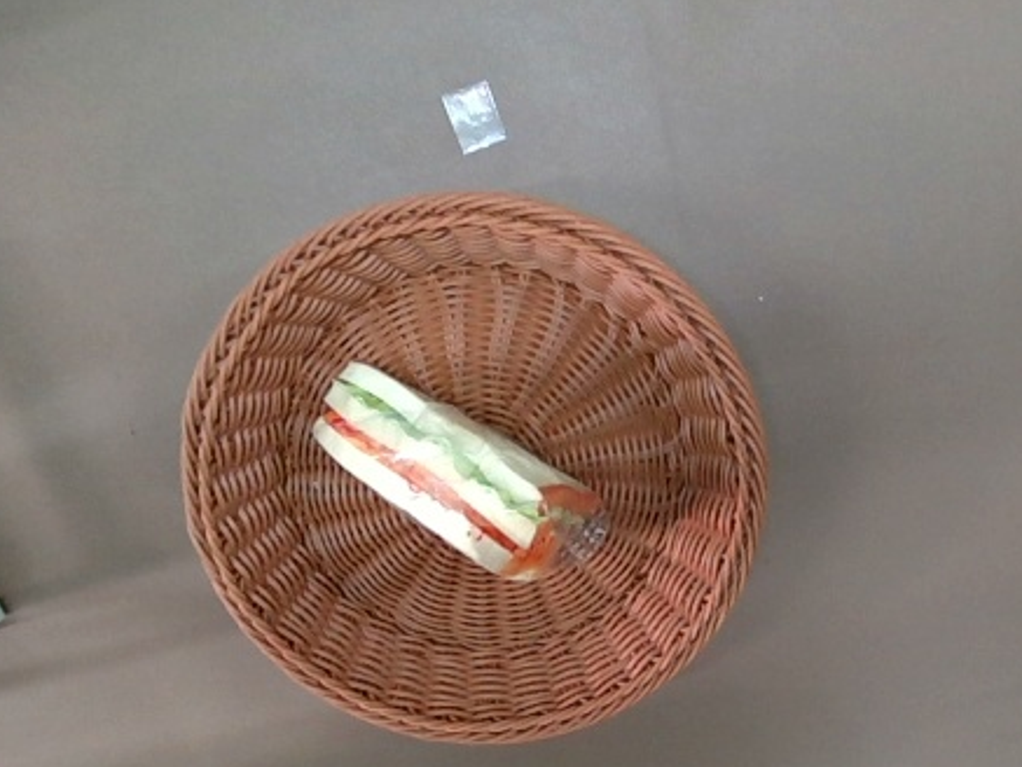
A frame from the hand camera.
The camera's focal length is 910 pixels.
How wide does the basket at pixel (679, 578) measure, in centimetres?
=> around 29.3cm
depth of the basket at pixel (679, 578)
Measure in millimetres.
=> around 507mm
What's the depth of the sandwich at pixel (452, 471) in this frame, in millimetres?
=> around 409mm
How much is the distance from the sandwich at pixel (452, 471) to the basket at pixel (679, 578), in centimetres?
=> around 15.8cm
